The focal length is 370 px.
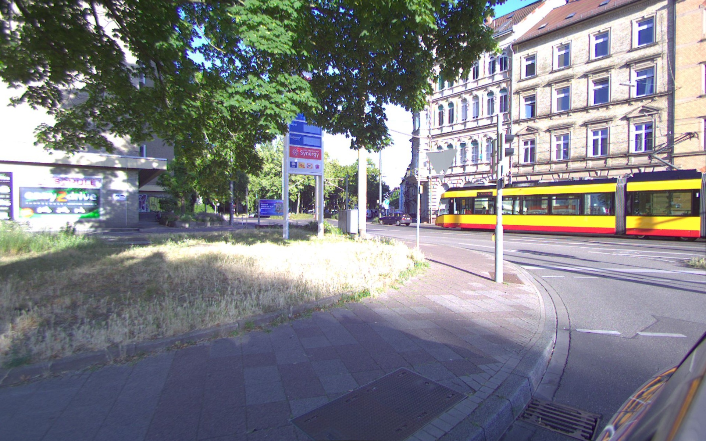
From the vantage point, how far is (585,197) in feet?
70.3

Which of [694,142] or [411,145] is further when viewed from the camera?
[411,145]

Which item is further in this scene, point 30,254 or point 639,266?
point 639,266

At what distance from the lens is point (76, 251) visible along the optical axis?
30.0 ft

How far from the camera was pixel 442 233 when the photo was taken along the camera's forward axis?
880 inches

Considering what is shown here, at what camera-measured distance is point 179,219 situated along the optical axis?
85.0 feet

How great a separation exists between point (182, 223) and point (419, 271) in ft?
72.1

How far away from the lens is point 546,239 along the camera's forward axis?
58.1ft

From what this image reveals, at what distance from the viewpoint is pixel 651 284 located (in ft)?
24.3

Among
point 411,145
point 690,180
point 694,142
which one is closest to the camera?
point 690,180

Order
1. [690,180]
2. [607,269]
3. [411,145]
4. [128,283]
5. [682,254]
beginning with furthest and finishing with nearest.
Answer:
1. [411,145]
2. [690,180]
3. [682,254]
4. [607,269]
5. [128,283]

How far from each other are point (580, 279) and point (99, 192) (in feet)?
75.3

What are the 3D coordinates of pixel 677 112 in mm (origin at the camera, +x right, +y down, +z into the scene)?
(21747, -6613, 24117)

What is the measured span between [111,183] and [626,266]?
2407 cm

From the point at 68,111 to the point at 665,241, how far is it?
22.6 m

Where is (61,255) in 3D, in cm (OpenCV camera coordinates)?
(-671, 89, 853)

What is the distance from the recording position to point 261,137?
966cm

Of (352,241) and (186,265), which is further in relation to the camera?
(352,241)

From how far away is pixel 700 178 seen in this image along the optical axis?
17.6m

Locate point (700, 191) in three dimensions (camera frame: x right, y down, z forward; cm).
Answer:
(1683, -113, 1743)

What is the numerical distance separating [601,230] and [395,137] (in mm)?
19007

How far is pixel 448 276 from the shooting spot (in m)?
7.83

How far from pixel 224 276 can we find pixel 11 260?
5149 mm
